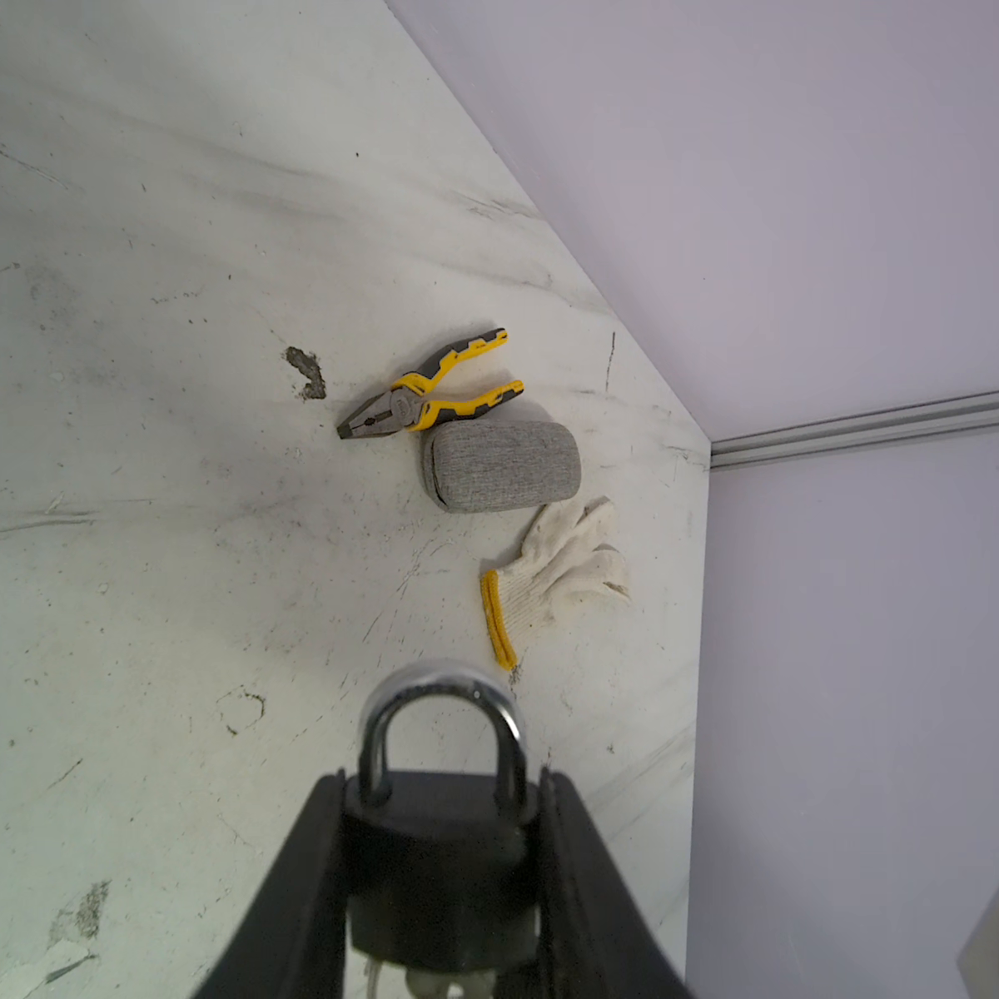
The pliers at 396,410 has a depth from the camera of 34.4 cm.
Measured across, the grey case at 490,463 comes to 5.9 cm.
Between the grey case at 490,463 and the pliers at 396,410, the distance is 7.2 cm.
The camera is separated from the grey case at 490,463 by 37.2 cm.
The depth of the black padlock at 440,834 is 8.0 cm.
